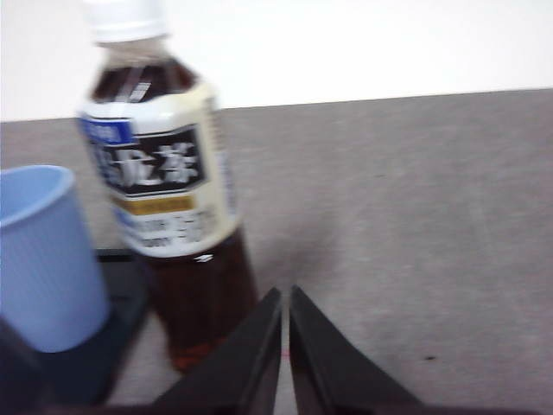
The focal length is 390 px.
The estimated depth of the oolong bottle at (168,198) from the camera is 7.0 inches.
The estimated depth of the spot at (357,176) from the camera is 17.0 inches.
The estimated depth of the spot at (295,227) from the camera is 14.2 inches.
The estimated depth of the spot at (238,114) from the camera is 25.6 inches.
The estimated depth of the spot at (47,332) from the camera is 9.5 inches.
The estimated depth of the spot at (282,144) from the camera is 20.8 inches.
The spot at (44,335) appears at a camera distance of 9.6 inches.
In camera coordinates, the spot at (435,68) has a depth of 23.9 inches.
